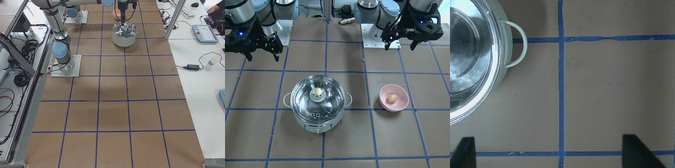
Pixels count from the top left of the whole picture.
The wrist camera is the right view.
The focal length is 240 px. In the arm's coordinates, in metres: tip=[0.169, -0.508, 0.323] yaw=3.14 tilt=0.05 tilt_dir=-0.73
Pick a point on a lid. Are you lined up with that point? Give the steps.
Lid: pixel (460, 84)
Going straight down, the gripper lands at: (542, 74)
Offset right in the image ≈ -0.137 m
Offset up in the image ≈ -0.004 m
Image right, in the arm's axes = (cos(yaw), sin(yaw)) = (cos(3.14), sin(3.14)) = (-1.000, 0.002)
Image up, in the arm's axes = (-sin(yaw), cos(yaw)) = (-0.002, -1.000)
Move = offset right · image right + offset up · image up = -0.137 · (-1.000, 0.002) + (-0.004) · (-0.002, -1.000) = (0.137, 0.004) m
Goal = tip + move = (0.169, -0.508) + (0.137, 0.004) = (0.306, -0.504) m
Length of the move = √(0.137² + 0.004²) = 0.137 m
Lined up (within 0.02 m)? 0.137 ≥ 0.02, so no
